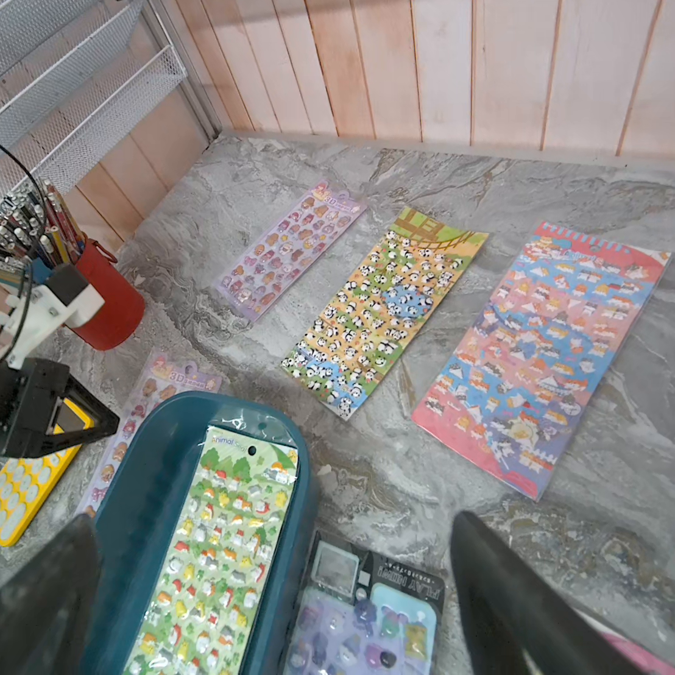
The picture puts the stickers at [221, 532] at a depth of 0.35 m.
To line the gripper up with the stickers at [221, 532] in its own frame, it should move 0.05 m left and 0.23 m down.
